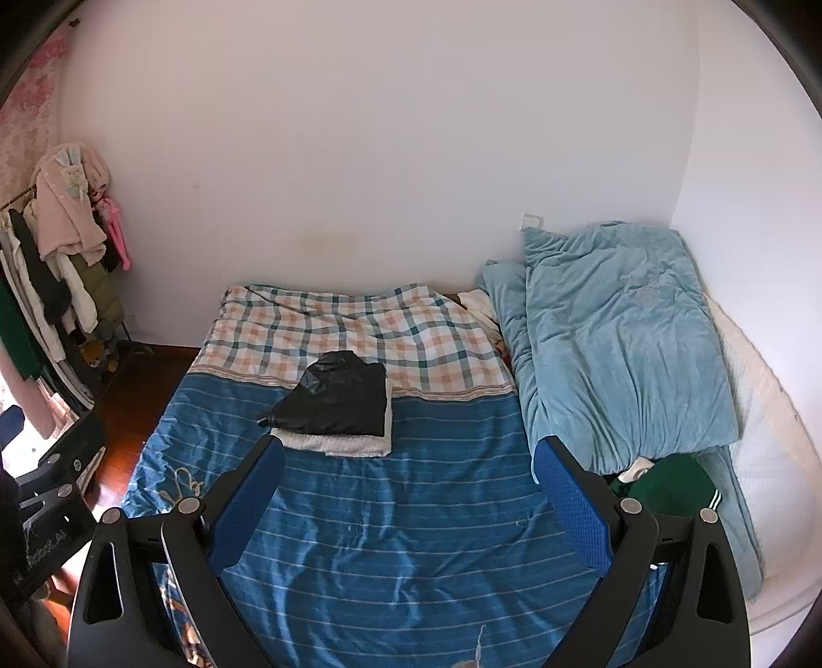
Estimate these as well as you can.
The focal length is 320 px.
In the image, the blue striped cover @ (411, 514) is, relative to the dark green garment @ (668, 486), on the left.
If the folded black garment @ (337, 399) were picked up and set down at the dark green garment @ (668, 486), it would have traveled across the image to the right.
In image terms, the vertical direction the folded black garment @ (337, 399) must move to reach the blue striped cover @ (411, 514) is down.
